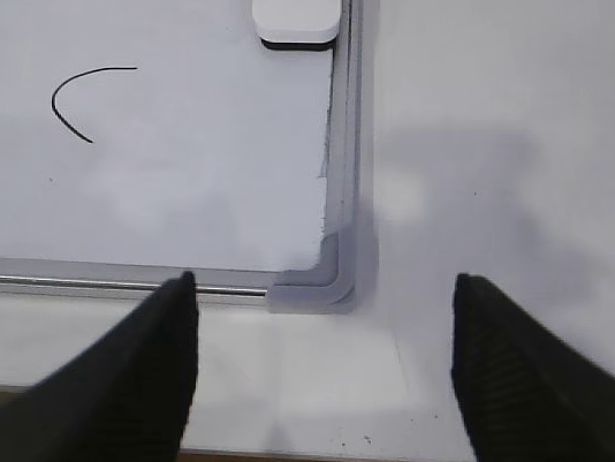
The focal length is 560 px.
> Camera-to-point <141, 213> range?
roughly 13.8 inches
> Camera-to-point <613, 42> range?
roughly 15.9 inches
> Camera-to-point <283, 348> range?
roughly 12.5 inches
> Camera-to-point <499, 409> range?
roughly 3.8 inches
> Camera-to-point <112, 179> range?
roughly 14.2 inches
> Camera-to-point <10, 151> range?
roughly 14.7 inches
